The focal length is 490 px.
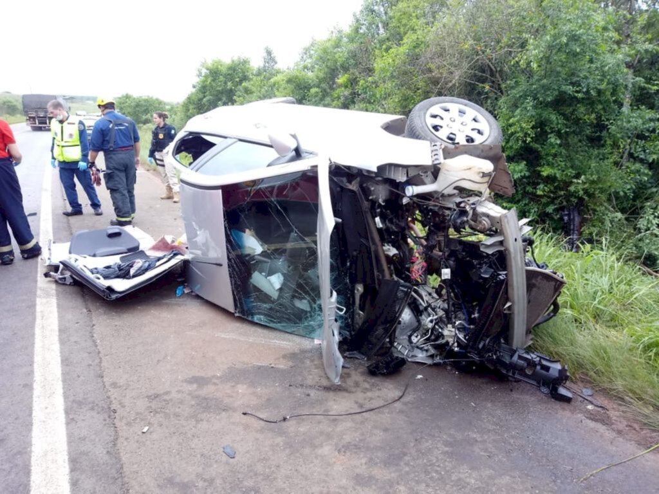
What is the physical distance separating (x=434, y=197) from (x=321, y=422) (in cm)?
158

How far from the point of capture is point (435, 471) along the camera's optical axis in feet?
8.27

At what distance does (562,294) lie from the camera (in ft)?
14.0

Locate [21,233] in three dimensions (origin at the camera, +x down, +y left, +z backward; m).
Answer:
(-0.14, 3.36, -5.34)

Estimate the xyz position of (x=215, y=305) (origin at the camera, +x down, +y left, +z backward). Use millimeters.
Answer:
(530, 1023, -4406)

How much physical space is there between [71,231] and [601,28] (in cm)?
791

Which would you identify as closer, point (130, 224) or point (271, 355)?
point (271, 355)

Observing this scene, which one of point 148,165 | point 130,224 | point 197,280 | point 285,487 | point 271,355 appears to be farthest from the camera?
point 148,165

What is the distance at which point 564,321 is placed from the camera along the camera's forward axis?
384 centimetres

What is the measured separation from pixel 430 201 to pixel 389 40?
9966 mm

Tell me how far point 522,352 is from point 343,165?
1.68 m

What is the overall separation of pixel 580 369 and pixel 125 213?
5819 millimetres

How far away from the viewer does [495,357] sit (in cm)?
319

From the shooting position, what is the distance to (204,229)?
4.05m

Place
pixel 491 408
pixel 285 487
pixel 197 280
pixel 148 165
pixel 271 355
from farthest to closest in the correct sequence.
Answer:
pixel 148 165, pixel 197 280, pixel 271 355, pixel 491 408, pixel 285 487

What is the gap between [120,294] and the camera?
4191mm

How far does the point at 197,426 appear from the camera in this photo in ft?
9.23

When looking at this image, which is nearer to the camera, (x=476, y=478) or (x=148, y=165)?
(x=476, y=478)

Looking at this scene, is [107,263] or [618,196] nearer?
[107,263]

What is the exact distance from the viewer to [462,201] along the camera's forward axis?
122 inches

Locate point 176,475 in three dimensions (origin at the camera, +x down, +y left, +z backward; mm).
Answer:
(1137, 760, -2432)

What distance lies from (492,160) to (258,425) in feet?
7.50

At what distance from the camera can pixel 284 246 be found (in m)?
3.63
